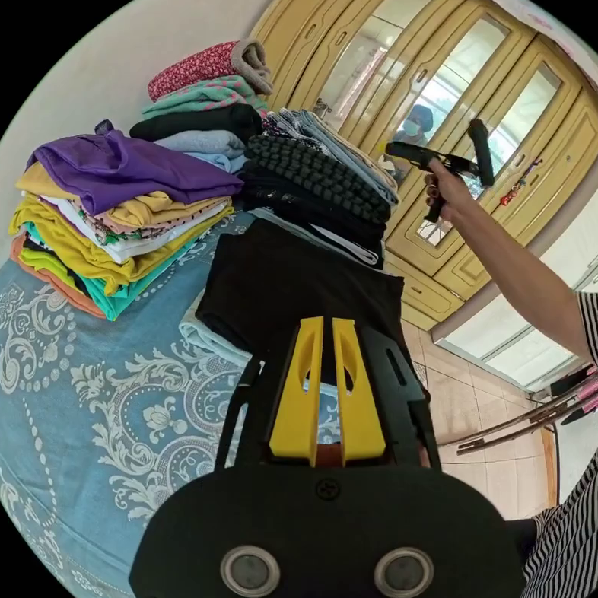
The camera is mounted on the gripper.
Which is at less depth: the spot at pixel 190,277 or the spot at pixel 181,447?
the spot at pixel 181,447
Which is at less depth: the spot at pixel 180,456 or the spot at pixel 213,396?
the spot at pixel 180,456
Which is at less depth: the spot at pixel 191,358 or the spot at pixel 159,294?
the spot at pixel 191,358
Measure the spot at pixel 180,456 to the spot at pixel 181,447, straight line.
It comes to 0.6 centimetres.
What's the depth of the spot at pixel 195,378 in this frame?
The spot at pixel 195,378 sits about 15.6 centimetres away.
